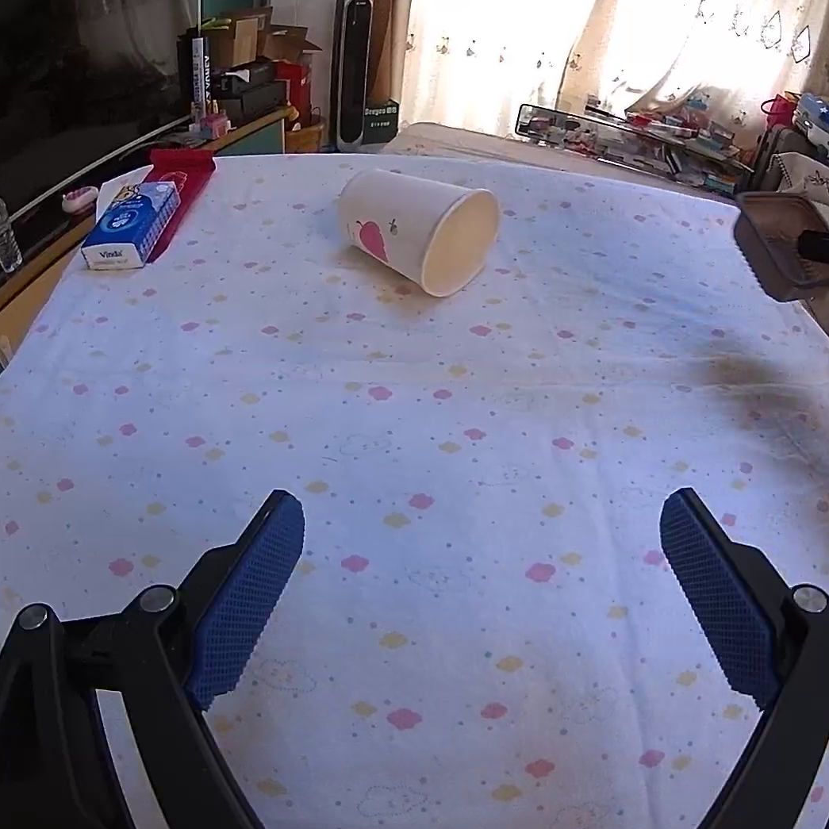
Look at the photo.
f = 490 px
Q: Tell me how far it is between the cloth-covered table near [402, 443] and the white paper cup near [418, 230]. (Unit: centimetres)
A: 11.7
Q: What is the length of the white paper cup near [418, 230] at its widest or tallest, whichever is longer in centimetres?
A: 9.8
Q: Say which is more distant from the camera: the blue tissue pack near [131, 225] or the cloth-covered table near [402, 443].
A: blue tissue pack
